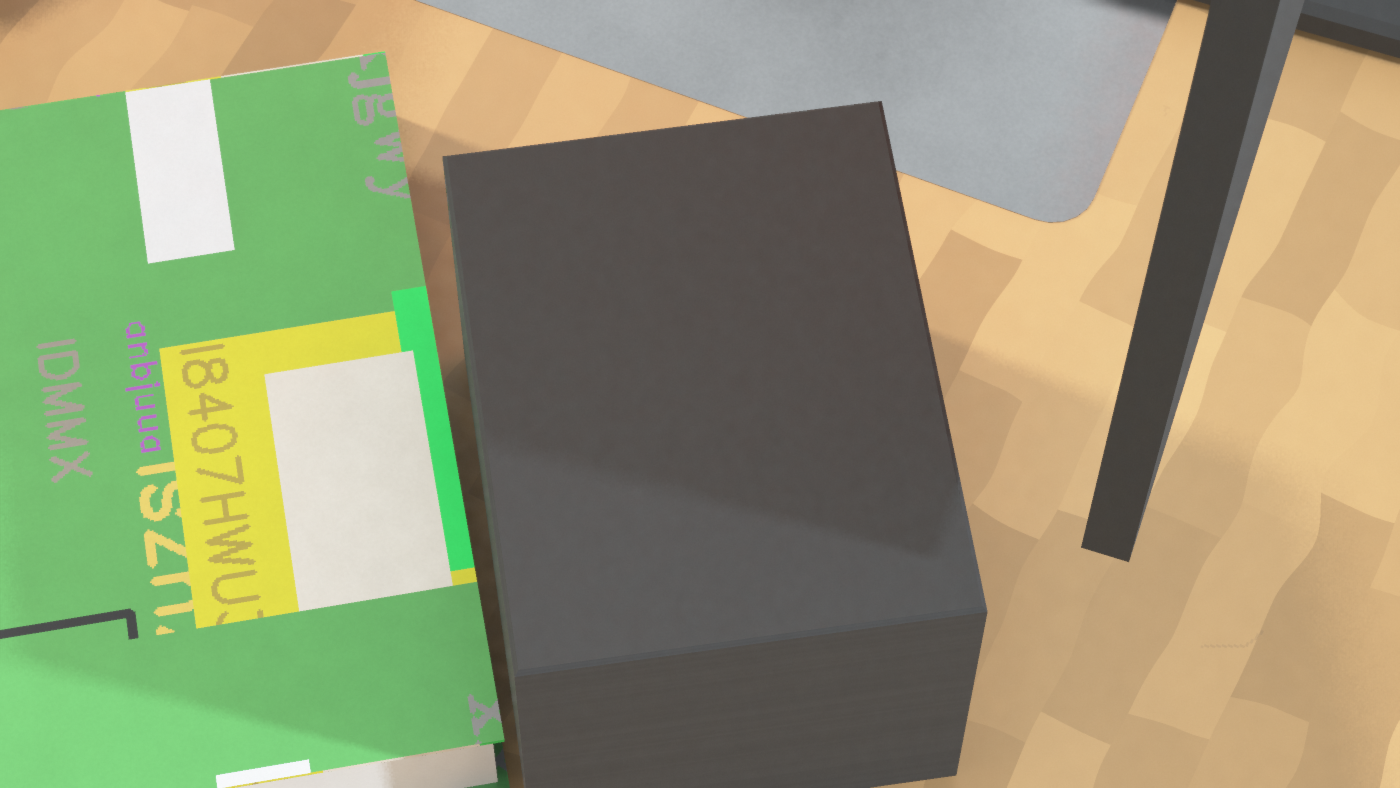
> Depth to the box located at (x=715, y=457), please.
59.5 cm.
> What distance separates pixel (x=1132, y=779) from the camera?
64.9 cm.
> Please tell me whether pixel (x=377, y=762) or pixel (x=1120, y=438) is farther from the camera.
Pixel (x=377, y=762).
